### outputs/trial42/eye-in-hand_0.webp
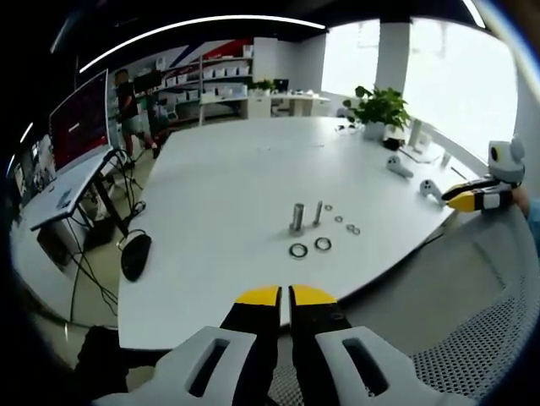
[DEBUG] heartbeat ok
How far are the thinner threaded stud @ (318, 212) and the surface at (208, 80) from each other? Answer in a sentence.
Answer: The segment joining the thinner threaded stud @ (318, 212) and the surface at (208, 80) has a length of 5568 millimeters.
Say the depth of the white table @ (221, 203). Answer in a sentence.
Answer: Along the camera's viewing axis, the white table @ (221, 203) is 441 millimeters out.
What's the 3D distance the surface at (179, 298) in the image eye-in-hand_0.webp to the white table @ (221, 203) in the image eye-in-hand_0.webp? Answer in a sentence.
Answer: The straight-line distance between the surface at (179, 298) in the image eye-in-hand_0.webp and the white table @ (221, 203) in the image eye-in-hand_0.webp is 256 millimeters.
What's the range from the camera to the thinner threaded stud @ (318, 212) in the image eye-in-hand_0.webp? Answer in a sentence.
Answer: The thinner threaded stud @ (318, 212) in the image eye-in-hand_0.webp sits 363 millimeters from the camera.
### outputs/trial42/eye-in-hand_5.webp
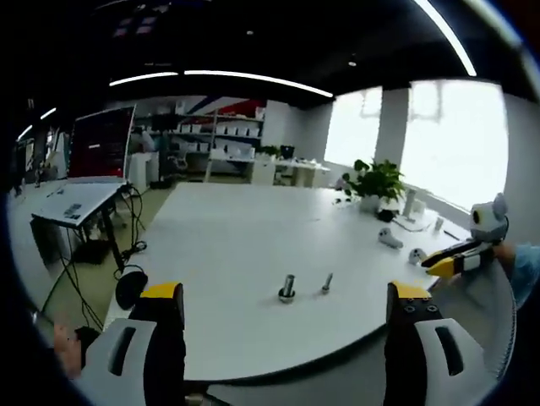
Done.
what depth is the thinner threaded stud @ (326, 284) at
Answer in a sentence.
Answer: The estimated depth of the thinner threaded stud @ (326, 284) from the camera is 368 millimeters.
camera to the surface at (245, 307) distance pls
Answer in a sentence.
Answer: Relative to the camera, the surface at (245, 307) sits at a depth of 323 millimeters.
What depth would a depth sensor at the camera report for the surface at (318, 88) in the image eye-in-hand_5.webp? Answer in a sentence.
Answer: Measured from the camera, the surface at (318, 88) in the image eye-in-hand_5.webp is 3918 millimeters away.
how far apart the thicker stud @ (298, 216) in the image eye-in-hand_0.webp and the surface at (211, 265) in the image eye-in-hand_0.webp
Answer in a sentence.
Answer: The distance from the thicker stud @ (298, 216) in the image eye-in-hand_0.webp to the surface at (211, 265) in the image eye-in-hand_0.webp is 187 millimeters.
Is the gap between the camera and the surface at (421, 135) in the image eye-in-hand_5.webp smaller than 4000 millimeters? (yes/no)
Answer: yes
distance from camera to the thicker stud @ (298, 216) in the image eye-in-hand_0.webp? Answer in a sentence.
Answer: The camera sees the thicker stud @ (298, 216) in the image eye-in-hand_0.webp at a depth of 333 millimeters.
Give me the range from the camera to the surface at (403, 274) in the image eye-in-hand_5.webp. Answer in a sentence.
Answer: Seen from the camera, the surface at (403, 274) in the image eye-in-hand_5.webp lies at a depth of 434 millimeters.
